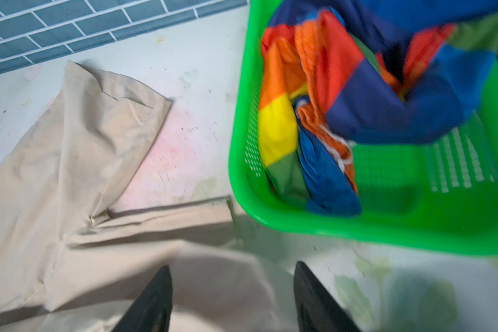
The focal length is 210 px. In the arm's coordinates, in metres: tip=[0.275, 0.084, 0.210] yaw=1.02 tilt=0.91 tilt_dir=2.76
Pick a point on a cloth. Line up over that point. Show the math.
Cloth: at (34, 259)
Spot straight below the gripper: (259, 259)
Error right in the picture ~ -0.352 m
Error up in the picture ~ 0.001 m
Picture right, in the arm's axes = (cos(yaw), sin(yaw)) = (cos(1.02), sin(1.02)) = (0.523, 0.852)
Picture up, in the arm's axes = (-sin(yaw), cos(yaw)) = (-0.852, 0.523)
Move = error right * picture right + error up * picture up = -0.352 * (0.523, 0.852) + 0.001 * (-0.852, 0.523) = (-0.185, -0.299) m
Target = tip + move = (0.275, 0.084) + (-0.185, -0.299) = (0.090, -0.215) m
Distance to move = sqrt((-0.185)**2 + (-0.299)**2) = 0.352 m
Lined up to begin with (within 0.02 m)? 0.352 >= 0.02, so no
